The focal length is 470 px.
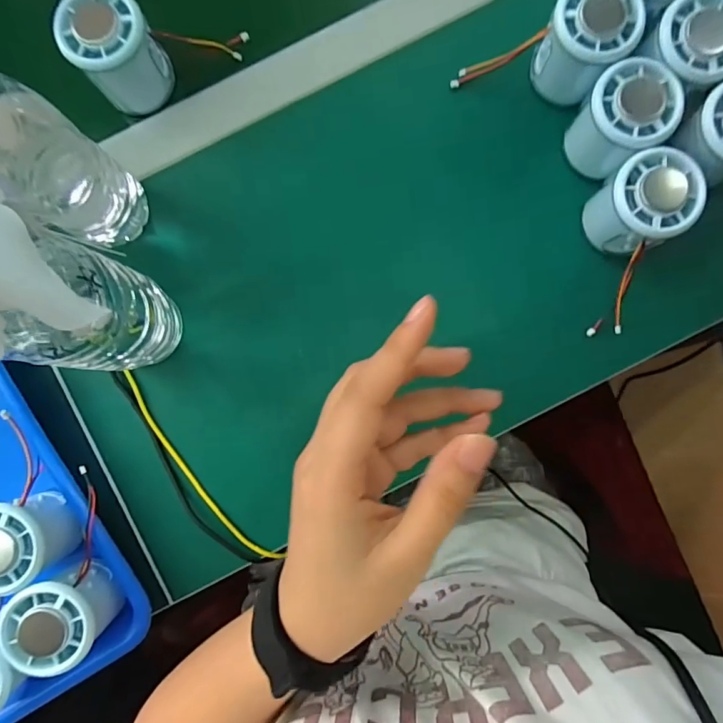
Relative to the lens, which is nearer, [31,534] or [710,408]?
[31,534]

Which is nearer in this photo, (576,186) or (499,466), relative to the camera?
(576,186)

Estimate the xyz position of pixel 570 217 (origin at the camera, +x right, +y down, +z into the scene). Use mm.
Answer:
(174, -120, 392)

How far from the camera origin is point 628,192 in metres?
0.30

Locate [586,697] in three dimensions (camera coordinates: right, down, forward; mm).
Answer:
(102, 153, 208)

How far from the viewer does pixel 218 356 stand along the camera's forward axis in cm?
36.0

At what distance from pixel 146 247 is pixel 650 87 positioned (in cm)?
36.3

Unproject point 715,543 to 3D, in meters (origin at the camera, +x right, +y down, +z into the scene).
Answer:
(0.352, 0.182, 0.456)

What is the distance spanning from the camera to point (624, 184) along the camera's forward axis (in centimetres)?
30.1

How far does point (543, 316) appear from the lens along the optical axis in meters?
0.43

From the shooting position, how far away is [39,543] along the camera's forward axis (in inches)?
11.59

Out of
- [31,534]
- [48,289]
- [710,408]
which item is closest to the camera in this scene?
[48,289]

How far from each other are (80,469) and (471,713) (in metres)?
0.28

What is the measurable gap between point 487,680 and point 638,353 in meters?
0.30

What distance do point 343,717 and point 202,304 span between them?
0.923 ft

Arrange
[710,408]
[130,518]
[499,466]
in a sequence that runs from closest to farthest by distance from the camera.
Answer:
1. [130,518]
2. [710,408]
3. [499,466]

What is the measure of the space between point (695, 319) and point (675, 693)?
0.968ft

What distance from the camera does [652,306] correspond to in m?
0.40

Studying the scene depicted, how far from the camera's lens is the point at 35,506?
309mm

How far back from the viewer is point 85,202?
33.6 centimetres

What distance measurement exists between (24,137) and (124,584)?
29.5 centimetres

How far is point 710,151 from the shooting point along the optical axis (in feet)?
1.00
